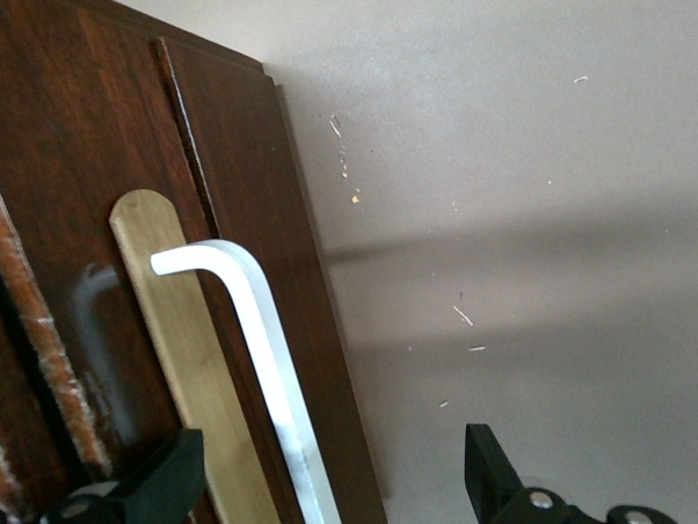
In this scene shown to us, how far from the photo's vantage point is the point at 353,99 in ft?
0.88

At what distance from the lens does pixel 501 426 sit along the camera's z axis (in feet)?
0.97

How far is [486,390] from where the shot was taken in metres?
0.29

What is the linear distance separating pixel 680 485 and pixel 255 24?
15.33 inches

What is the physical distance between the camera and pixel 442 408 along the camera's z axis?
0.30 metres

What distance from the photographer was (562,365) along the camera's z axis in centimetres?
27.6

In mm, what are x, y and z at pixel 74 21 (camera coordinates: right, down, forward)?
(-83, -73, 137)

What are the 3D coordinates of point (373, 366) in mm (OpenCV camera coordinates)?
(17, 73, 310)

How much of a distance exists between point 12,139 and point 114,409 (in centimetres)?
7.3

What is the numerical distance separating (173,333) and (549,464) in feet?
0.88

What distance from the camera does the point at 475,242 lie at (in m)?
0.27

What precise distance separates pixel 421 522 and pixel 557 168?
10.59 inches

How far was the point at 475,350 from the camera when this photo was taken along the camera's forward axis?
0.29 metres

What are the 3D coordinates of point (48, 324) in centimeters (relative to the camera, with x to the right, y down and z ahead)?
(-7.4, 1.5, 11.1)

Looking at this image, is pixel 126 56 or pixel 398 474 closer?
pixel 126 56

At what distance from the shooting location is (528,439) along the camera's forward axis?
29.4 centimetres

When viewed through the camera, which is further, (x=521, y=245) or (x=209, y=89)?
(x=521, y=245)

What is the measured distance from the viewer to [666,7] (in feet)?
0.71

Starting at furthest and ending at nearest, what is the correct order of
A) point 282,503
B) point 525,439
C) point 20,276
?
point 525,439, point 282,503, point 20,276

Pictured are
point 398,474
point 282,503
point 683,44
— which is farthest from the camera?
point 398,474

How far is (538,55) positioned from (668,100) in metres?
0.07

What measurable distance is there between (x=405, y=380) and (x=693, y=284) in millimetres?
181

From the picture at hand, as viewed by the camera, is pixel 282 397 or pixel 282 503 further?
pixel 282 503
